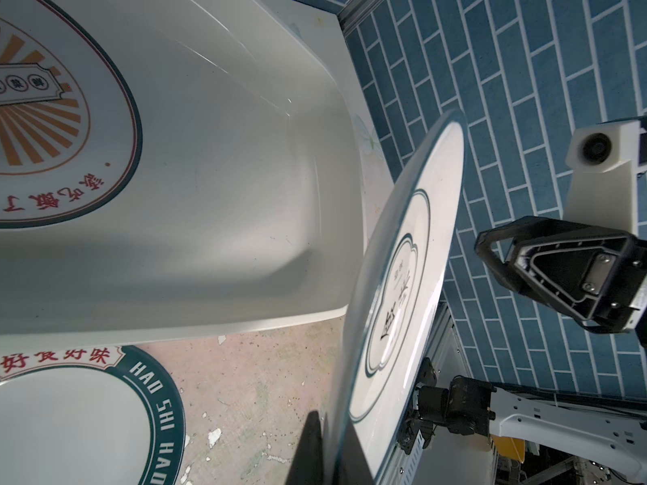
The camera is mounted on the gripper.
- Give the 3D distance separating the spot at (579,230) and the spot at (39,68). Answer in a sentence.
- A string stretched from the spot at (579,230) to the spot at (39,68) would measure 0.43 m.
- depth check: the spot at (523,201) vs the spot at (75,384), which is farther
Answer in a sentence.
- Between the spot at (523,201) and the spot at (75,384), the one lying at greater depth is the spot at (523,201).
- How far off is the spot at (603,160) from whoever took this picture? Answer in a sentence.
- The distance from the camera to the spot at (603,160) comes out to 0.20 m.
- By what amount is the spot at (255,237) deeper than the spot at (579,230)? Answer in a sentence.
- With the spot at (579,230) set to zero depth, the spot at (255,237) sits at 0.15 m.
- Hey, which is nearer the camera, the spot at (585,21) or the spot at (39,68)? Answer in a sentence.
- Of the spot at (585,21) and the spot at (39,68), nearest the camera position is the spot at (39,68).
